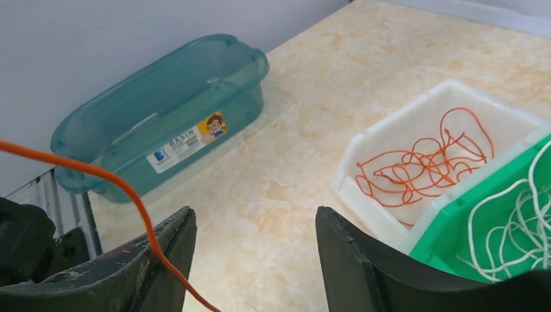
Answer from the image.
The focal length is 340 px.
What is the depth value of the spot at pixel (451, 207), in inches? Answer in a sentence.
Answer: Seen from the camera, the spot at pixel (451, 207) lies at a depth of 11.0 inches.
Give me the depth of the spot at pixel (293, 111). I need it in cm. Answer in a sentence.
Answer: The depth of the spot at pixel (293, 111) is 55.7 centimetres.
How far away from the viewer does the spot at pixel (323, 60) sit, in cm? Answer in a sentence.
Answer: In this image, the depth of the spot at pixel (323, 60) is roughly 63.7 centimetres.
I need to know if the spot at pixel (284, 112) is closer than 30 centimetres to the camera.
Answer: No.
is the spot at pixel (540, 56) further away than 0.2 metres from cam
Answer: Yes.
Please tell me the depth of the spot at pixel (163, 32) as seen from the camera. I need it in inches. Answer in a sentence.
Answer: From the lens, the spot at pixel (163, 32) is about 24.9 inches away.
